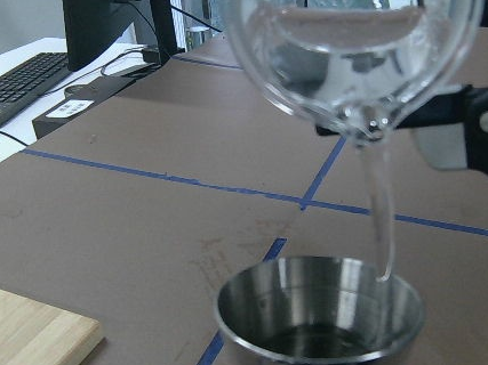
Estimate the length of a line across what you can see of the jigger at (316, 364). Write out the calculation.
Physical span ≈ 3.5 cm
Opposite edges: (233, 364), (402, 364)
Span in the image = 402 - 233 = 169 px
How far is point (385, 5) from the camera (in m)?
0.128
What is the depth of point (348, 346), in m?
0.126
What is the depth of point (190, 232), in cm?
53.3
